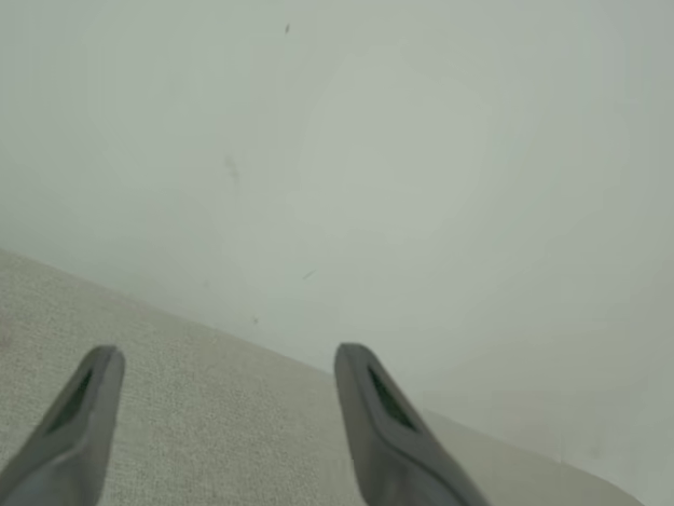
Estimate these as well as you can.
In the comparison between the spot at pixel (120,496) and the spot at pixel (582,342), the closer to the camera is the spot at pixel (120,496).
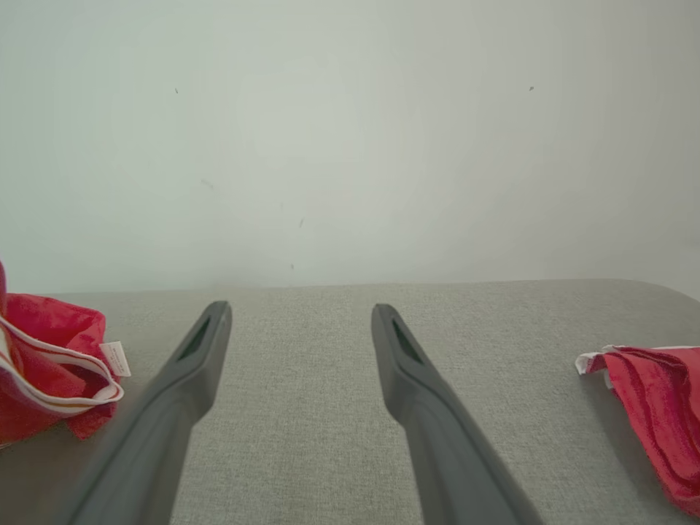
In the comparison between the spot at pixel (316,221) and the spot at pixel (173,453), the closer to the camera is the spot at pixel (173,453).
